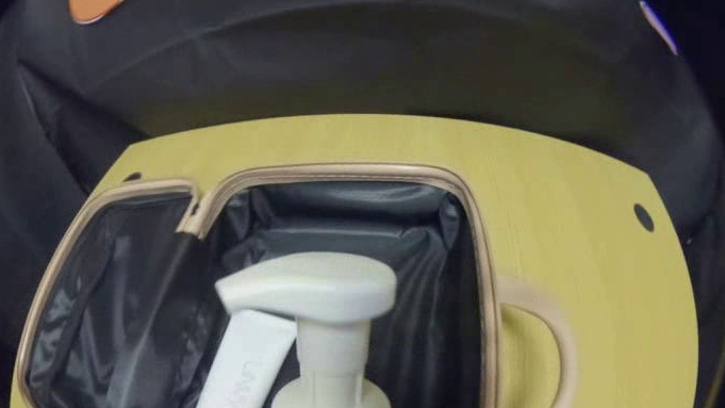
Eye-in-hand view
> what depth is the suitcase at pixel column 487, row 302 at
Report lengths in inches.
~7.6 in
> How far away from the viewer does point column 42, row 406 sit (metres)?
~0.171 m
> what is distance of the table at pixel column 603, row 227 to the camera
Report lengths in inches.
~12.9 in
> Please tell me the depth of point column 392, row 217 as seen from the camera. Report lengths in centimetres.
~31.3 cm
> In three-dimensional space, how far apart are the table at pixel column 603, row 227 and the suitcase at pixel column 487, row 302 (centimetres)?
~24.1 cm
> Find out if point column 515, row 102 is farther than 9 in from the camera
Yes
